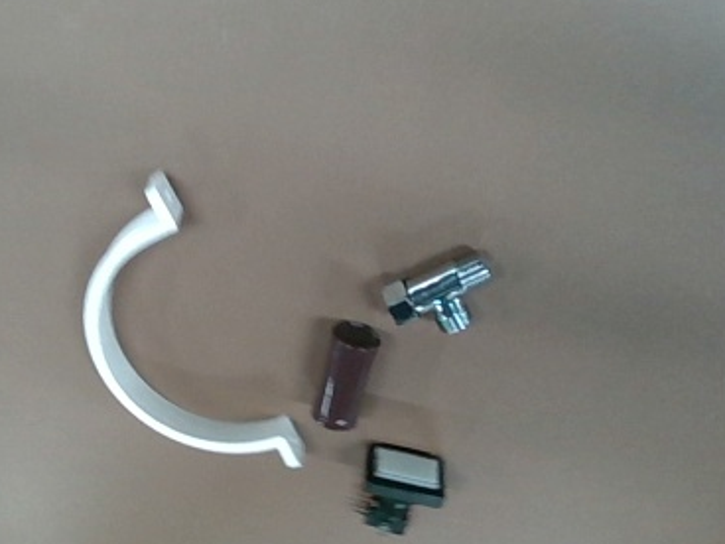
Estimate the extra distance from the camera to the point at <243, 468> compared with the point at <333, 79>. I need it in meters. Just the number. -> 0.106
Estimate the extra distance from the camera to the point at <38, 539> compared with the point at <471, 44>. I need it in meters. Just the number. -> 0.145
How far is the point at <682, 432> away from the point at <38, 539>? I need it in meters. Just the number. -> 0.454
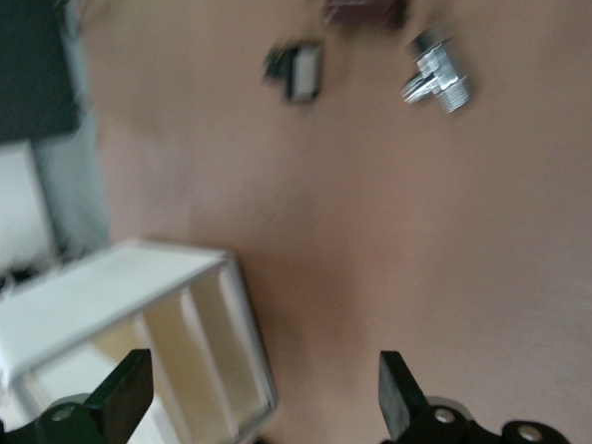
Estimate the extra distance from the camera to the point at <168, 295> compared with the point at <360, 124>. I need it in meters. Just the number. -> 0.137
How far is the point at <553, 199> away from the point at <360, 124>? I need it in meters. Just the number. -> 0.162
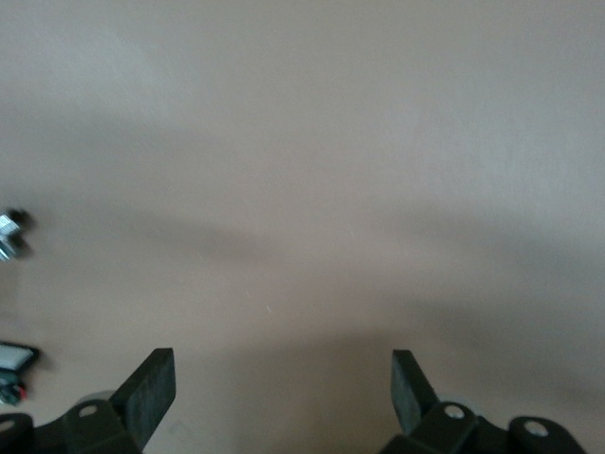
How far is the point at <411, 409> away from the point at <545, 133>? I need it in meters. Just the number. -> 0.302
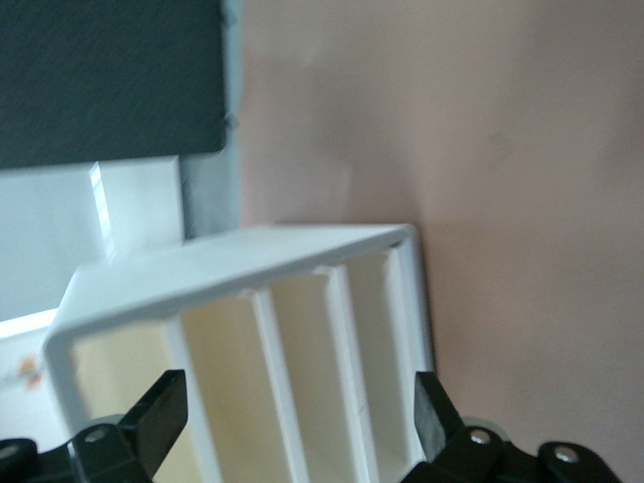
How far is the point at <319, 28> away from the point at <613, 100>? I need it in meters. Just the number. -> 0.310
